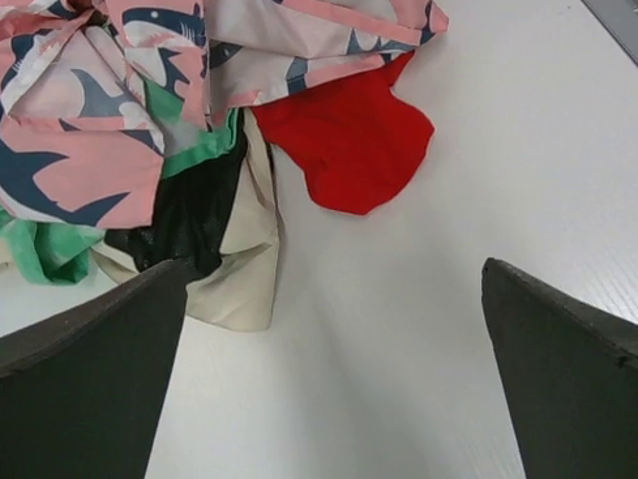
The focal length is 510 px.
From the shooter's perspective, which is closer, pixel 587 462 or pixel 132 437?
pixel 587 462

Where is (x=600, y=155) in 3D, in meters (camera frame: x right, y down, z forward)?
(0.189, -0.056, 0.331)

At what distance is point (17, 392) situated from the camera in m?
0.07

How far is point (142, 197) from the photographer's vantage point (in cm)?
37.6

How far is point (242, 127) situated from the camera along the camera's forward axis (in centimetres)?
39.2

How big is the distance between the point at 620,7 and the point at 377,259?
250mm

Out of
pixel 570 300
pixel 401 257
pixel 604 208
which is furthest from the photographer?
pixel 401 257

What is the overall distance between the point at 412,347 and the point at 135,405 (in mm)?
269

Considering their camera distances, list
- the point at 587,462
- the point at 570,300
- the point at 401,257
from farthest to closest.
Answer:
1. the point at 401,257
2. the point at 570,300
3. the point at 587,462

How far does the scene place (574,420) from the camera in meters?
0.09

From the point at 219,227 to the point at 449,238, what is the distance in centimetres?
16.6

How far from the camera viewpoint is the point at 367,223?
389 millimetres

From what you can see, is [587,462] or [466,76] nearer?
[587,462]

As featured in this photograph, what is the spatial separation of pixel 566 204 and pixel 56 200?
360 millimetres

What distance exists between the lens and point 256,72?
1.193 ft

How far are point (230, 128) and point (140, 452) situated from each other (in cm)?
29.6

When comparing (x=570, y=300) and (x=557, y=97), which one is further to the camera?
(x=557, y=97)

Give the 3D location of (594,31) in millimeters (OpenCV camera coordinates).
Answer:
(196, -147, 346)

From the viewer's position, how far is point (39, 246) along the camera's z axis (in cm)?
42.2

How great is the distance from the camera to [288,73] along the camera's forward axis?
359mm

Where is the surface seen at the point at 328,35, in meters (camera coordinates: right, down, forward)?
(0.006, -0.141, 0.346)

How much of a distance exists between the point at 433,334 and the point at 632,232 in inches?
5.67

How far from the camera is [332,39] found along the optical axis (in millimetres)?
348
